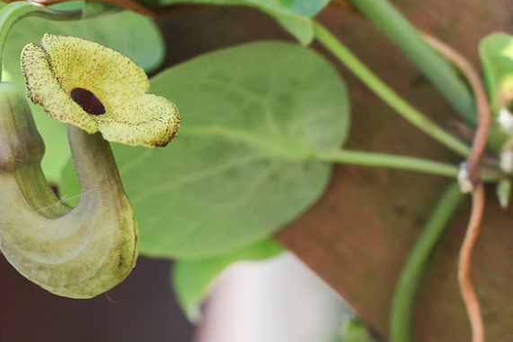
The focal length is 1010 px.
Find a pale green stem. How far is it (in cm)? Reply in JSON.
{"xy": [414, 278], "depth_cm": 19.5}
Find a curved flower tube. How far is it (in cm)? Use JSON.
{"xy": [33, 203], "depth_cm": 13.3}
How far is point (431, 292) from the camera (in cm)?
19.8
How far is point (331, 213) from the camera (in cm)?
20.5
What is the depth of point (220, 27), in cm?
19.8
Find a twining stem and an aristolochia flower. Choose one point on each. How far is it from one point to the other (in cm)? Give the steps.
Twining stem: pixel (468, 284), depth ~ 17.9 cm
Aristolochia flower: pixel (98, 91), depth ~ 13.6 cm
Offset in the image plane ~ 7.1 cm
Depth offset = 17.9 - 13.6 = 4.3 cm
Distance = sqrt(offset in the image plane**2 + depth offset**2) = sqrt(7.1**2 + 4.3**2) = 8.3 cm
